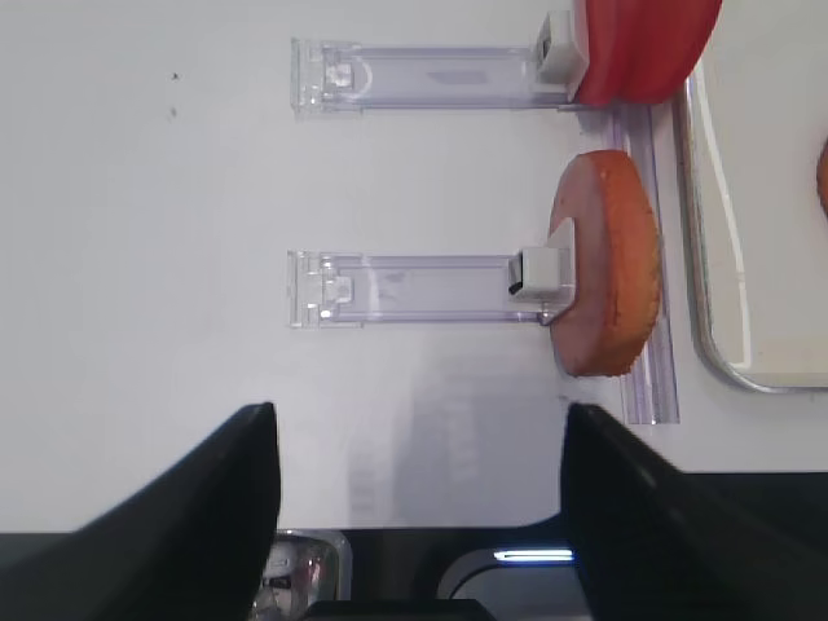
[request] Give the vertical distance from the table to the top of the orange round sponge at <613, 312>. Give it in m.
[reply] 0.101 m
